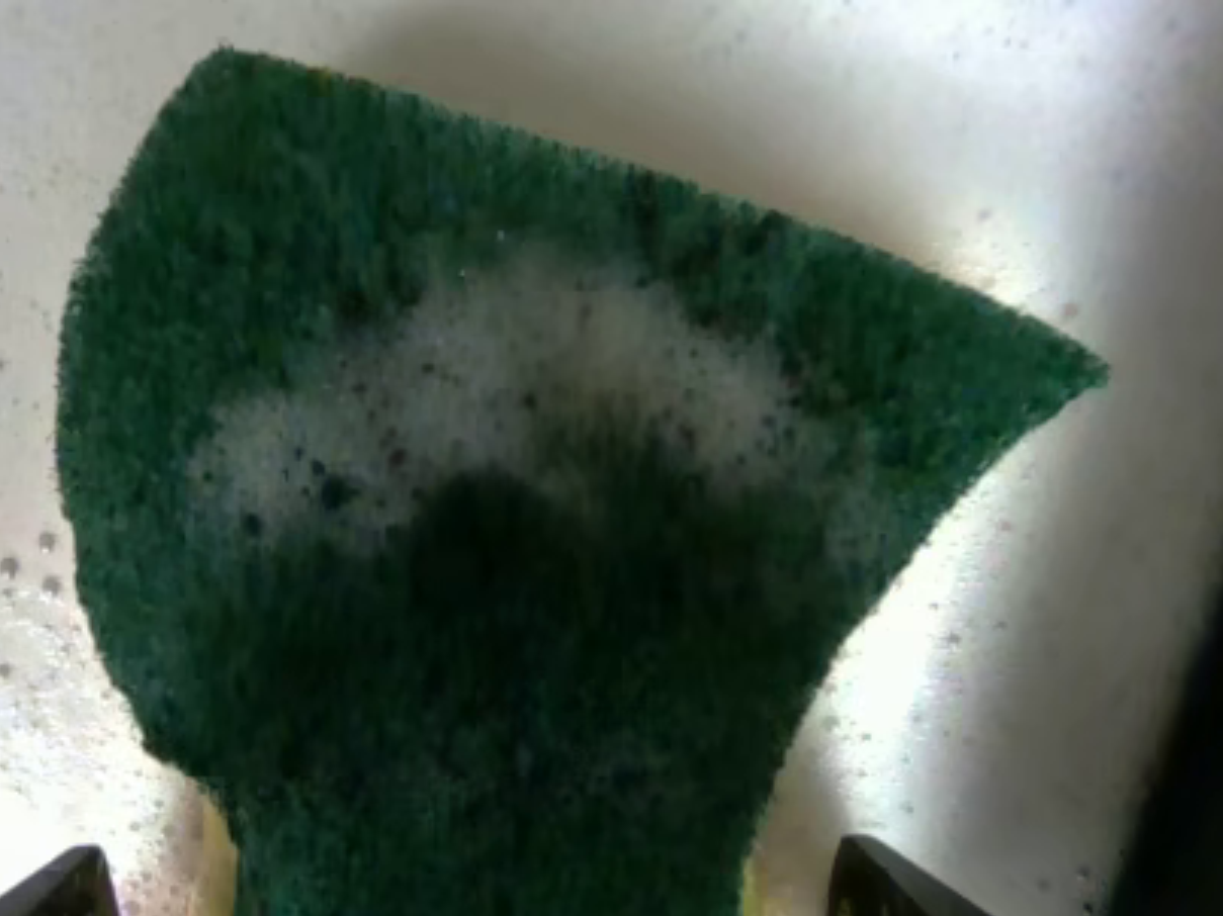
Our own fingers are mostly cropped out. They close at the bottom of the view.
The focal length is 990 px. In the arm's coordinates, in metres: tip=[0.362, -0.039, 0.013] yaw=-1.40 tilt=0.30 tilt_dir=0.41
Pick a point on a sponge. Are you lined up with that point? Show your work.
Sponge: pixel (526, 429)
Where the gripper would land: (468, 896)
Error right in the image ≈ 0.005 m
Error up in the image ≈ 0.046 m
Image right, in the arm's axes = (cos(yaw), sin(yaw)) = (cos(-1.40), sin(-1.40)) = (0.170, -0.985)
Image up, in the arm's axes = (-sin(yaw), cos(yaw)) = (0.985, 0.170)
Move = error right · image right + error up · image up = 0.005 · (0.170, -0.985) + 0.046 · (0.985, 0.170) = (0.046, 0.003) m
Goal = tip + move = (0.362, -0.039) + (0.046, 0.003) = (0.408, -0.036) m
Distance to move = √(0.046² + 0.003²) = 0.046 m
Lined up (within 0.02 m)? 0.046 ≥ 0.02, so no
